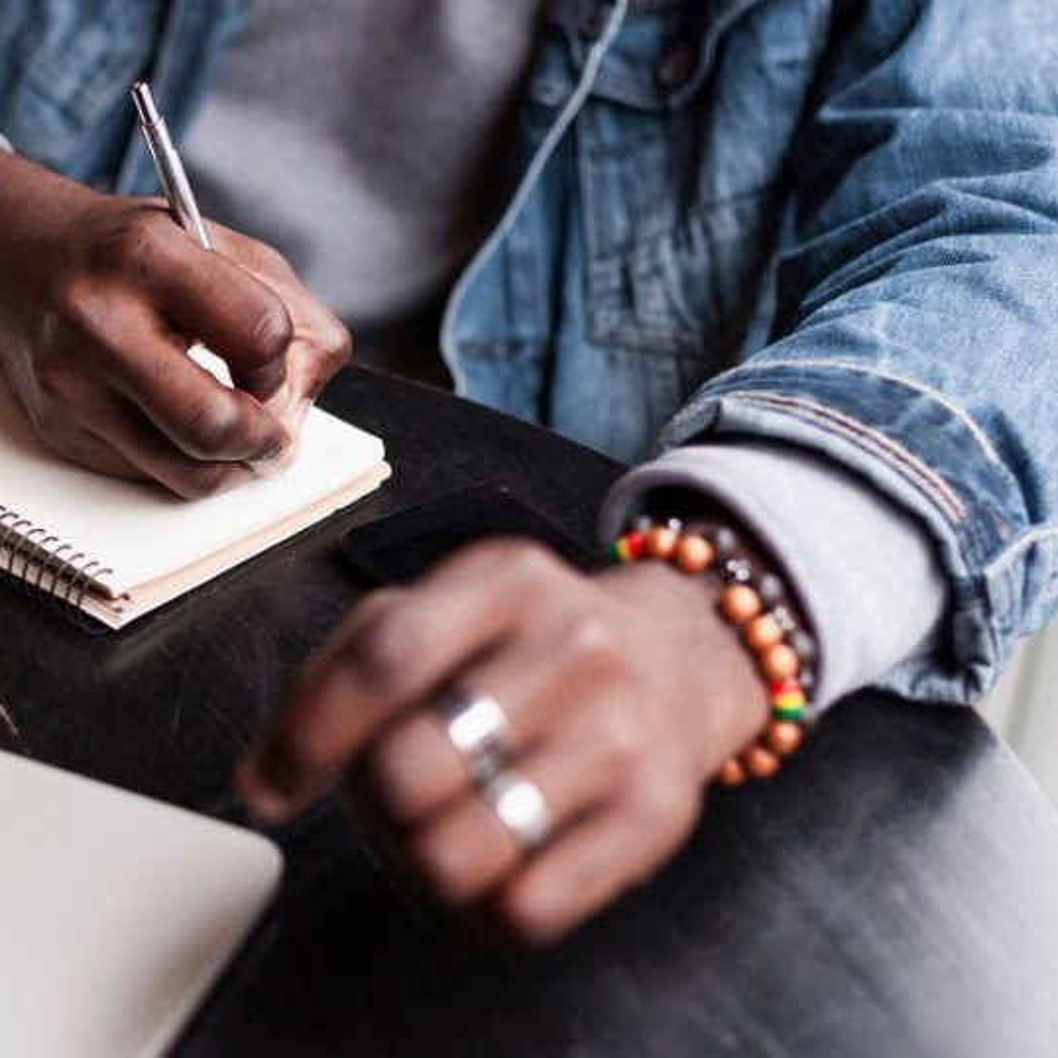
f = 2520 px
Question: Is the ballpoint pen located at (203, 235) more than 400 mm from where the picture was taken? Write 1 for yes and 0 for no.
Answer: 1

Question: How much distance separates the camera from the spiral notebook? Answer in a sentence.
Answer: The spiral notebook sits about 862 mm away.

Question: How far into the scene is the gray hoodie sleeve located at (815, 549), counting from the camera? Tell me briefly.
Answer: About 761 mm.

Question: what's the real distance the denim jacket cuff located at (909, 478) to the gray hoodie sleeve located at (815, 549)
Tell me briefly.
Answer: Roughly 49 mm.

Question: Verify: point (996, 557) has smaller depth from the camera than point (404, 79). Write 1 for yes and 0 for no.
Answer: 1

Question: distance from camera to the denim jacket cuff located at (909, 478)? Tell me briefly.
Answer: Roughly 786 mm from the viewpoint.

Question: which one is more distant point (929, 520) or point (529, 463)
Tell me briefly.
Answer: Looks like point (529, 463).

